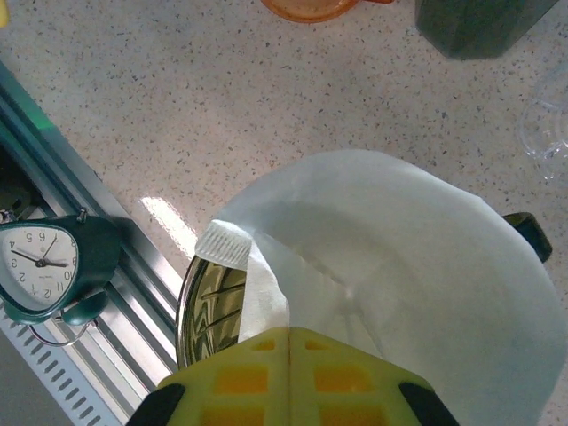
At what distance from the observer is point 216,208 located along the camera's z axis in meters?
0.301

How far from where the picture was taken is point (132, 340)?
315 millimetres

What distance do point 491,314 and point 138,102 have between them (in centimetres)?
31.3

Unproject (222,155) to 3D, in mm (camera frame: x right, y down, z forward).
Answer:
(-54, -52, 300)

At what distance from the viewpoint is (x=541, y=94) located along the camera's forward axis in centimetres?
26.2

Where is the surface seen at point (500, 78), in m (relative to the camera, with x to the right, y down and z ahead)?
(0.168, -0.107, 0.267)

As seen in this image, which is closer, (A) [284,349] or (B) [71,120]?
(A) [284,349]

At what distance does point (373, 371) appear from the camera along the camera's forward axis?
0.219 feet

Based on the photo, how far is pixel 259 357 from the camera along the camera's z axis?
73 millimetres

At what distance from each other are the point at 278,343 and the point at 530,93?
0.292 meters

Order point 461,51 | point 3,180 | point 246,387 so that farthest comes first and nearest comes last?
point 3,180 > point 461,51 > point 246,387

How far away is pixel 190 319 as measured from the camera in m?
0.113

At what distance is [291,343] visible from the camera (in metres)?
0.079

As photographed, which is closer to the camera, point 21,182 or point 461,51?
point 461,51

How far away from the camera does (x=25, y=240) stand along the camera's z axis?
0.275 meters

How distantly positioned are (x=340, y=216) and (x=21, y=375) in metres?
0.385

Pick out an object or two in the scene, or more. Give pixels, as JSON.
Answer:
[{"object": "white coffee filter", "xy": [399, 258]}]

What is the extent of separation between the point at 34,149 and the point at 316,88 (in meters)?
0.272
